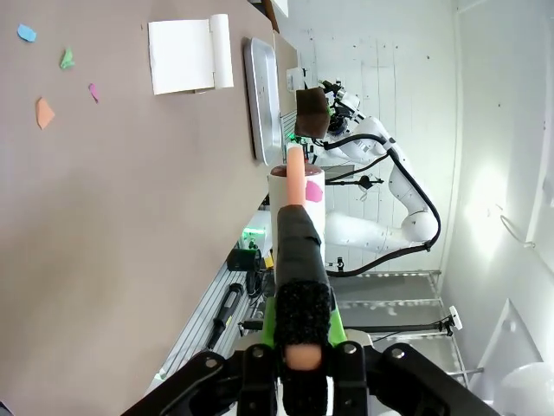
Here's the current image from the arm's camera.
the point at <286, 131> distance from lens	233cm
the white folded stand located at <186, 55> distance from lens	37cm
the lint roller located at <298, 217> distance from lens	16cm
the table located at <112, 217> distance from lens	30cm
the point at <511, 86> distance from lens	203cm
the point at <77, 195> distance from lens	25cm
